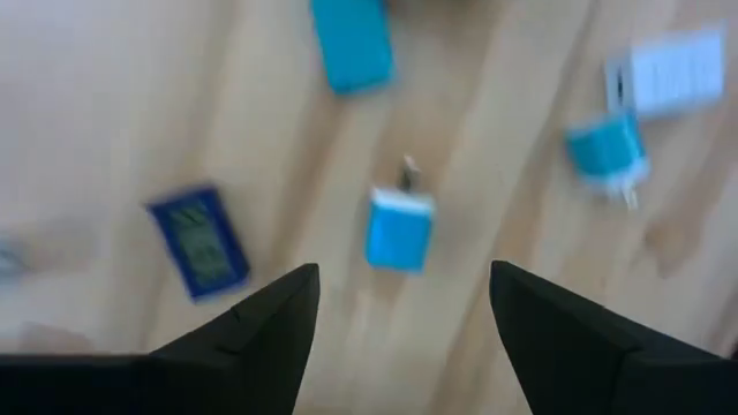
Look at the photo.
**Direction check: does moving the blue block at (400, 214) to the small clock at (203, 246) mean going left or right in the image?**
left

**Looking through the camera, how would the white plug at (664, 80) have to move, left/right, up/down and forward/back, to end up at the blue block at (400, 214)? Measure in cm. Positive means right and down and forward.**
-13.5, 6.9, -0.1

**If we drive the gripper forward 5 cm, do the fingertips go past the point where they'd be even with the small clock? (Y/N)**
N

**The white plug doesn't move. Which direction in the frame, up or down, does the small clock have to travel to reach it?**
up

